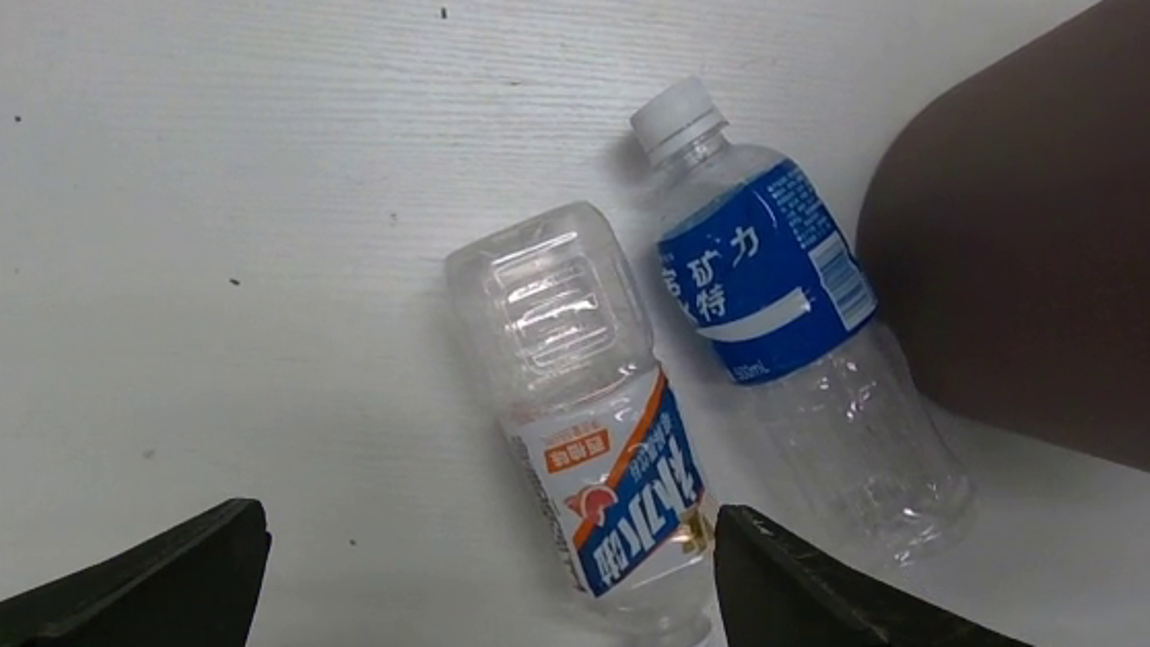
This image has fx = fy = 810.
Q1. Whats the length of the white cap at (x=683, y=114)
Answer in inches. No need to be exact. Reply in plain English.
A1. Around 1 inch long.

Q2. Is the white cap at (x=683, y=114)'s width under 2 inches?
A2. Yes

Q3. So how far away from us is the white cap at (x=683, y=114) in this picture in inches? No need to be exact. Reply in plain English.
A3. 12 inches, roughly.

